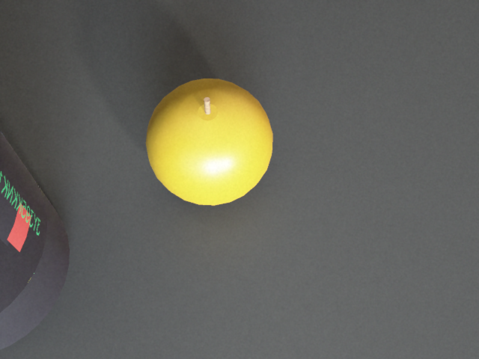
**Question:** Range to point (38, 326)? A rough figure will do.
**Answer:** 0.28 m

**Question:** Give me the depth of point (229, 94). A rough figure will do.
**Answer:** 0.27 m

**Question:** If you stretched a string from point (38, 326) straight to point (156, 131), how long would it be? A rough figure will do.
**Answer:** 0.11 m

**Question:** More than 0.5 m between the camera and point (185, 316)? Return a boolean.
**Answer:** false

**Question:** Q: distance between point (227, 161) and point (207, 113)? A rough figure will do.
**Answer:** 0.02 m

